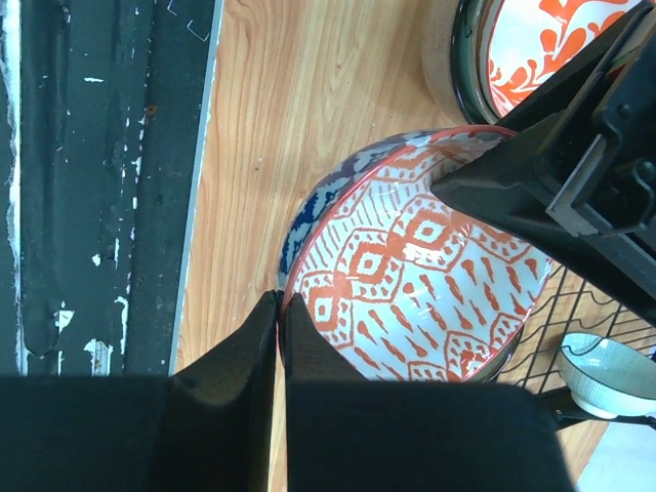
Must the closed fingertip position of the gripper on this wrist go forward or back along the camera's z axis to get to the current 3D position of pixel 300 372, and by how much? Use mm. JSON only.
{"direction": "back", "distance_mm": 67}

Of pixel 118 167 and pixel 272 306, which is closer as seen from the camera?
pixel 272 306

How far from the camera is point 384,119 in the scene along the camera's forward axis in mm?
316

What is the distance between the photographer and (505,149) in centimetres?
12.8

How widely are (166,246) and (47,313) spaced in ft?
0.267

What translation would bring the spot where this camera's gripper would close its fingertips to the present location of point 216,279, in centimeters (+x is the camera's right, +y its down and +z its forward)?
(-6.3, 0.5, 15.7)

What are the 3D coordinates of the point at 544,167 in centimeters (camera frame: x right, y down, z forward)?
(4.9, -1.8, 10.2)

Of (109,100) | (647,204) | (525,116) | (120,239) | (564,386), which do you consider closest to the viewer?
(647,204)

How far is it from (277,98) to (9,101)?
0.144 metres

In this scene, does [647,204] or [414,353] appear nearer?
[647,204]

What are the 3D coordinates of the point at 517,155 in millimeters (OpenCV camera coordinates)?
(50, -24, 119)

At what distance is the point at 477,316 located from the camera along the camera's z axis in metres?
0.200

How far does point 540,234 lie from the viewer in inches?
6.06

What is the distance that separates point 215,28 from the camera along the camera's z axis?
243 millimetres

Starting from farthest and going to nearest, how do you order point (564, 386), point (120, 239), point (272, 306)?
1. point (564, 386)
2. point (120, 239)
3. point (272, 306)

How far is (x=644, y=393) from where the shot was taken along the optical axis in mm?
486

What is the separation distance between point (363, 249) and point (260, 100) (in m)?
0.138

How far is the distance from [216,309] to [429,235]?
18.1cm

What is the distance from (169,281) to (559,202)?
24.9 cm

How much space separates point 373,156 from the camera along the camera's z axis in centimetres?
14.2

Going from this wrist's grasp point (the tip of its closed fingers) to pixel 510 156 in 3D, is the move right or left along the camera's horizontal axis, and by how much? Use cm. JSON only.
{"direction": "right", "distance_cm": 6.4}

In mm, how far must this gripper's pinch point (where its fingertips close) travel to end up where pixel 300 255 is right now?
26

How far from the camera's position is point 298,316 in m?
0.118

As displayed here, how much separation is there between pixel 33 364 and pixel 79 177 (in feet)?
0.410

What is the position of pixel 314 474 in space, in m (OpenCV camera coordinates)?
(-0.001, 0.015, 0.030)

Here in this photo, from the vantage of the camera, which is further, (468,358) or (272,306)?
(468,358)

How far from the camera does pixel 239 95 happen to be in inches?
10.37
